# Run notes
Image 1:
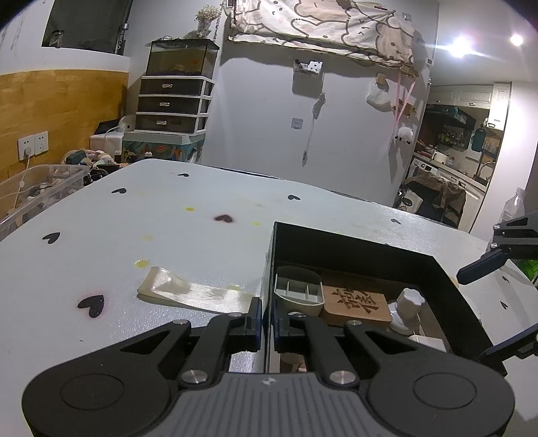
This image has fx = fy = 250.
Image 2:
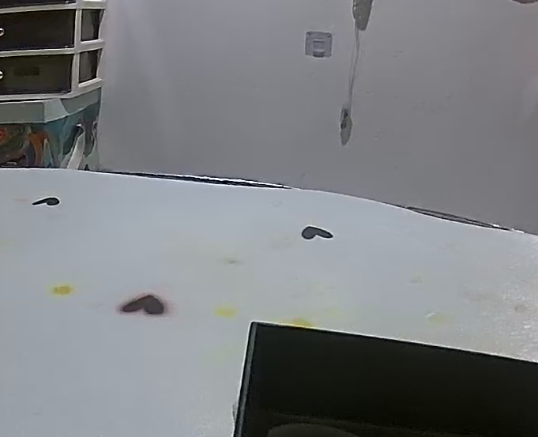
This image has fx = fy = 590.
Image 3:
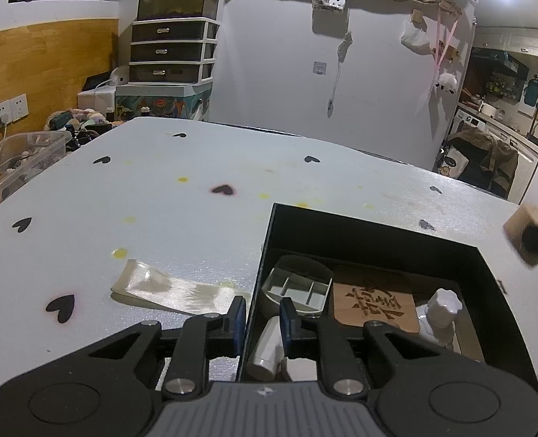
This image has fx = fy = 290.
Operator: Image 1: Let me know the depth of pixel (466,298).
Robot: About 314 mm.
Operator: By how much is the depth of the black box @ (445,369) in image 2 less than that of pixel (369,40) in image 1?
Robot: 632 mm.
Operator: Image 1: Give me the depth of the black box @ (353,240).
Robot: About 251 mm.
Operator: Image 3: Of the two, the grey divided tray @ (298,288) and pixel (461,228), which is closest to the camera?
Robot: The grey divided tray @ (298,288).
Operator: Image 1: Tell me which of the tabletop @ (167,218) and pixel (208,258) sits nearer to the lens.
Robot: Pixel (208,258).
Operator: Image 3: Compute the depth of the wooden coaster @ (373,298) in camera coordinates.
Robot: About 211 mm.
